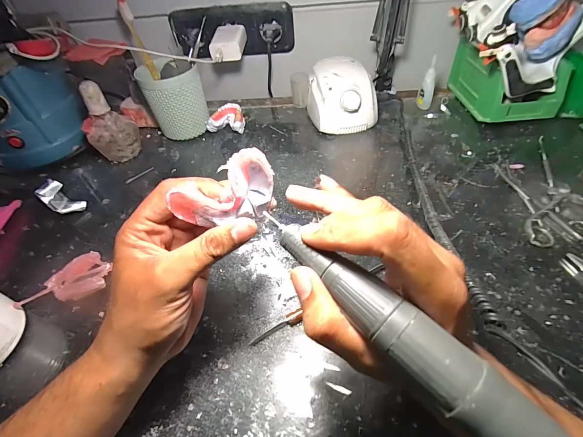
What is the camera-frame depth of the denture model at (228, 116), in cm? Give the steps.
Edge pixels: (207, 122), (245, 121)
Real size across the view ≈ 6.9 cm
Size in pixels = sqrt((245 - 207)^2 + (122 - 121)^2) = 38 px
Focal length ≈ 300 px
Distance = focal length * real size / size in pixels = 300 * 6.9 / 38 = 54.5 cm
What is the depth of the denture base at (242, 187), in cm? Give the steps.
Edge pixels: (178, 218), (271, 165)
Real size across the view ≈ 6.8 cm
Size in pixels = sqrt((271 - 178)^2 + (218 - 165)^2) = 107 px
Distance = focal length * real size / size in pixels = 300 * 6.8 / 107 = 19.1 cm
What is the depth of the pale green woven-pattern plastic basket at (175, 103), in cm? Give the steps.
Edge pixels: (137, 83), (201, 83)
Real size across the view ≈ 11.1 cm
Size in pixels = 201 - 137 = 64 px
Distance = focal length * real size / size in pixels = 300 * 11.1 / 64 = 52.0 cm
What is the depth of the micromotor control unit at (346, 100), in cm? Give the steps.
Edge pixels: (342, 56), (342, 134)
Real size across the view ≈ 13.4 cm
Size in pixels = 134 - 56 = 78 px
Distance = focal length * real size / size in pixels = 300 * 13.4 / 78 = 51.5 cm
